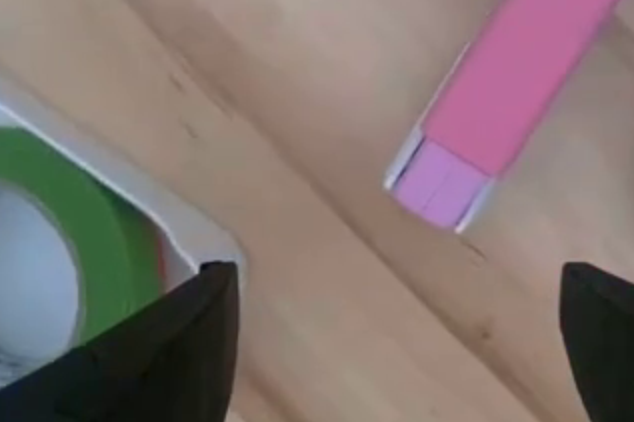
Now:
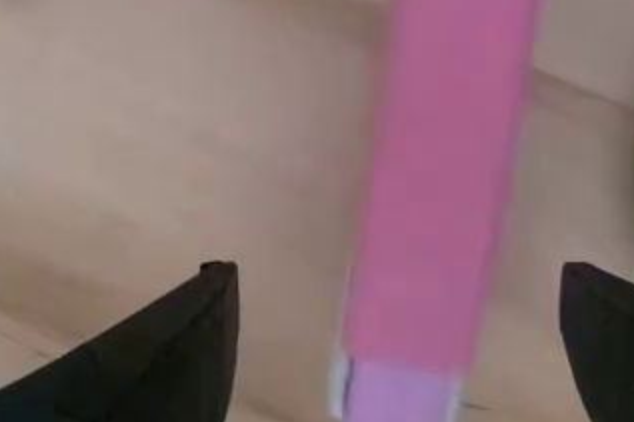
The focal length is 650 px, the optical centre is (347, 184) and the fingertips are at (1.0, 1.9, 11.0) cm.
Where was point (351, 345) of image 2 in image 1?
[429, 130]
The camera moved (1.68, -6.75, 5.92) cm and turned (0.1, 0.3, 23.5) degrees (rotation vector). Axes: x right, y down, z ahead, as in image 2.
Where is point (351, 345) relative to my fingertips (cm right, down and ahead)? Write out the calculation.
In image 1: (429, 130)
Lens distortion: small
Without the rotation = (429, 130) rotated by (-0.1, -0.3, -23.5) degrees = (398, 104)
Disparity in y = 104 - 345 = -241 px
Pixels from centre = 104 - 184 = -80 px
Depth = (focal length × move down - pixels from centre × move ahead) / disparity = (650 × (-6.75) - (-80) × 5.92) / (-241) = (-4387.5 - (-473.6)) / (-241) = -3913.9 / (-241) = 16.2 cm
Right of the camera = (x - centre x) × depth / focal length = (351 - 347) × 16.2 / 650 = 0.1 cm
Down from the camera = (y - centre y) × depth / focal length = (345 - 184) × 16.2 / 650 = 4.0 cm
Offset = (right, down, depth) - fingertips = (0.1, 4.0, 16.2) - (1.0, 1.9, 11.0) = (-0.9, 2.1, 5.2) cm
Is that point where the fingertips would close? no
